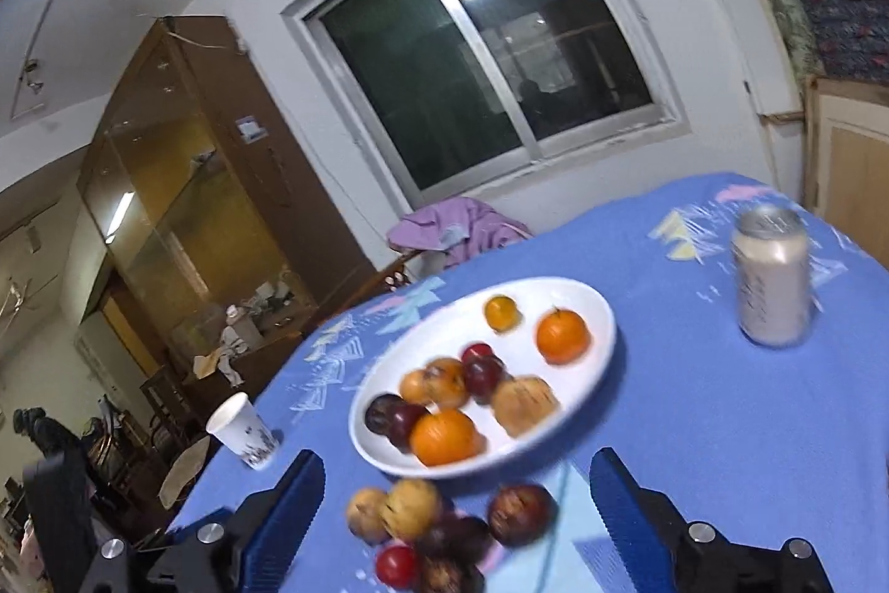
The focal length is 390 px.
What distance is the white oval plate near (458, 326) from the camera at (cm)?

45.0 cm

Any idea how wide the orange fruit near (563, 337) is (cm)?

4.4 cm

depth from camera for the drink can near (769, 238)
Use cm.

18.4 cm

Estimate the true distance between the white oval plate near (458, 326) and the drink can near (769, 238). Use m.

0.338 m

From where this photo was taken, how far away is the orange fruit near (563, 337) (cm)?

30.8 cm

